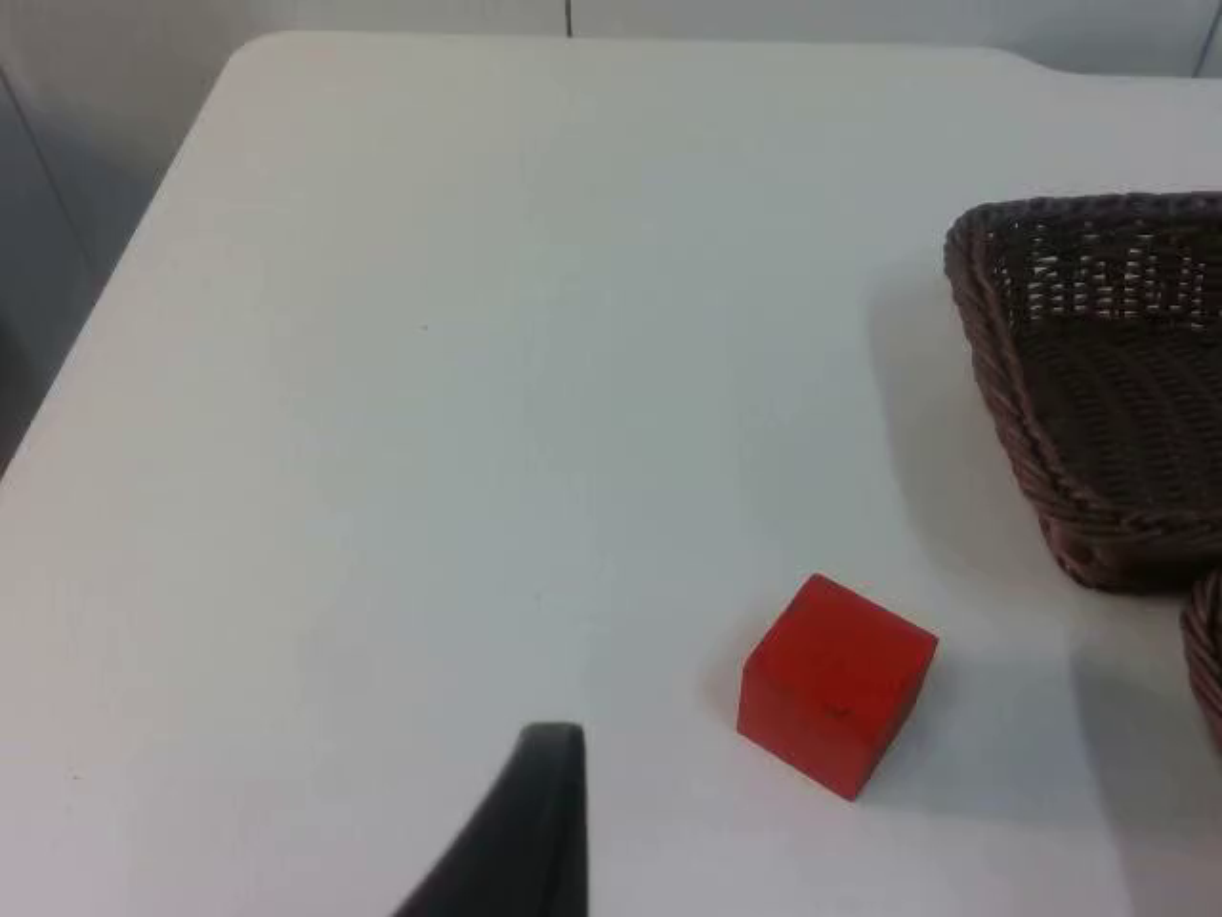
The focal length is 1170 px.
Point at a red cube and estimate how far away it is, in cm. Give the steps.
Position in the image: (839, 682)
Endpoints: (783, 759), (878, 607)
Apparent size = sqrt((878 - 783)**2 + (759 - 607)**2) = 179 px
Real size ~ 6.4 cm
Distance = focal length * real size / apparent size = 1170 * 6.4 / 179 = 41.8 cm
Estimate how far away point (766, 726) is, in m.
0.414
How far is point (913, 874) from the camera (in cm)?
39.5
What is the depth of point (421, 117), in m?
0.694
